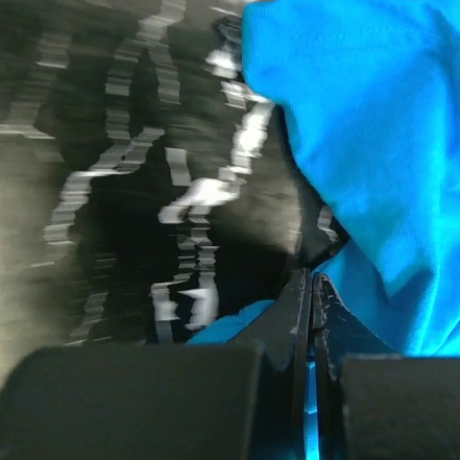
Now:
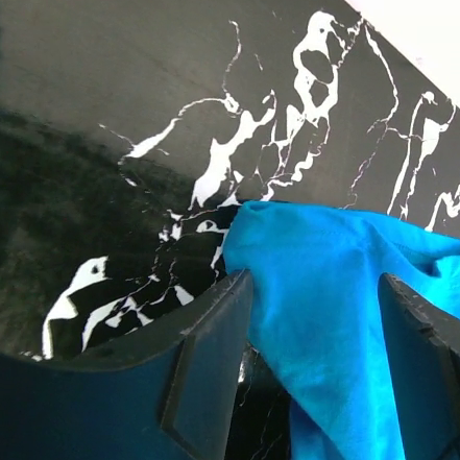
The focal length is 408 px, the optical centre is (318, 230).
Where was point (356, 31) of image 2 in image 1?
out of view
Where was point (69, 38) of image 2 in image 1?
out of view
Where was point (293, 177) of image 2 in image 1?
out of view
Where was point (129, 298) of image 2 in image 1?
moved
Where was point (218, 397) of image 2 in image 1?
on the gripper
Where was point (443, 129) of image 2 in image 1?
out of view
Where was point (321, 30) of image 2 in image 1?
out of view
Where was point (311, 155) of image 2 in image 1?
out of view
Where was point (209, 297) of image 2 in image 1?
on the gripper
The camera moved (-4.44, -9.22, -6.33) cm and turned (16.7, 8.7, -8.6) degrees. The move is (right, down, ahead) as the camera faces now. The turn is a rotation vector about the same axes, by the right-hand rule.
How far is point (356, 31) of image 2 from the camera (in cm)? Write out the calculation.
Same point in image 1: out of view, so can't triangulate
Estimated depth ~ 17.4 cm
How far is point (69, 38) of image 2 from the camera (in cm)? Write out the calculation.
Same point in image 1: out of view, so can't triangulate
Estimated depth ~ 11.4 cm
